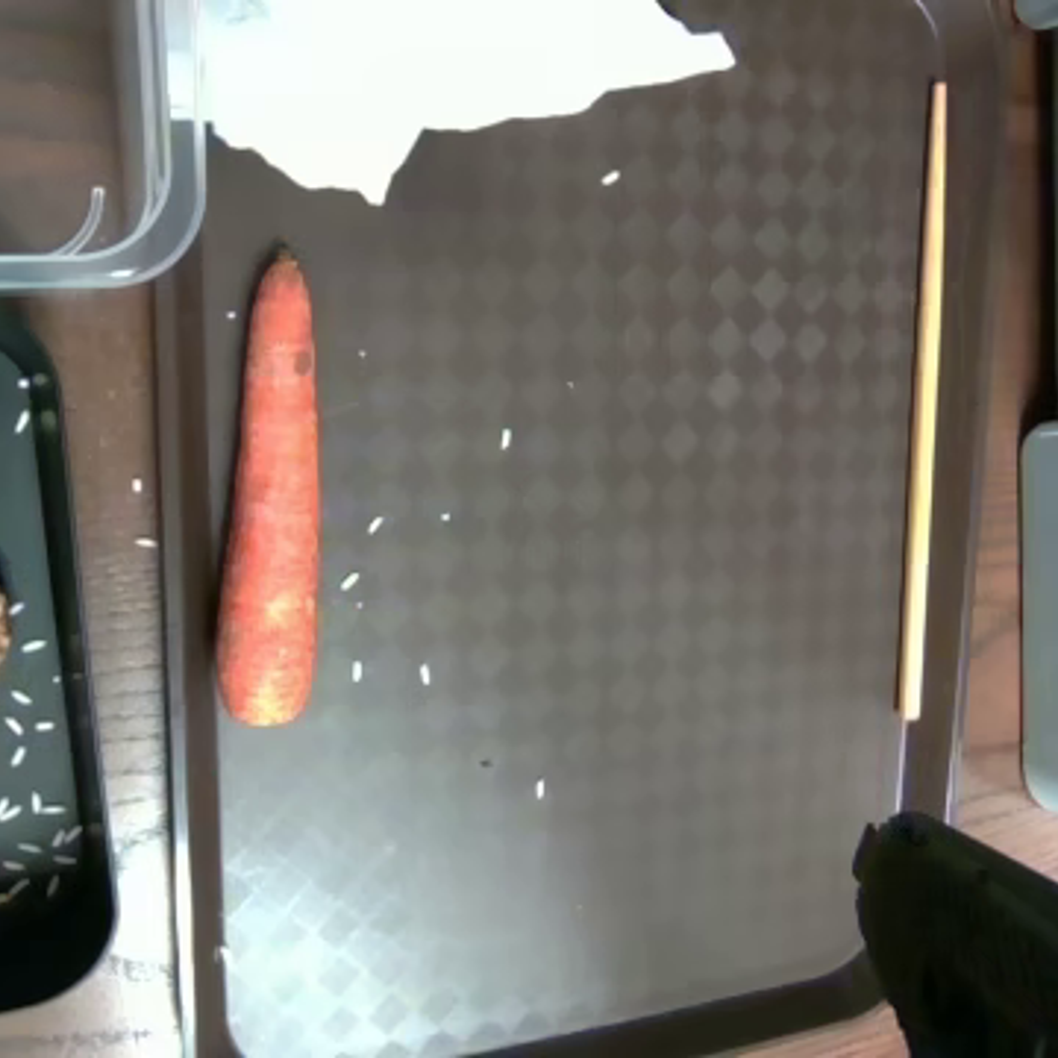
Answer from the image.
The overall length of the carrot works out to 14.0 cm.
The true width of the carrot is 2.4 cm.
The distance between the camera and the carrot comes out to 27.6 cm.
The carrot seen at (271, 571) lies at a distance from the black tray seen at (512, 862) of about 14.2 cm.
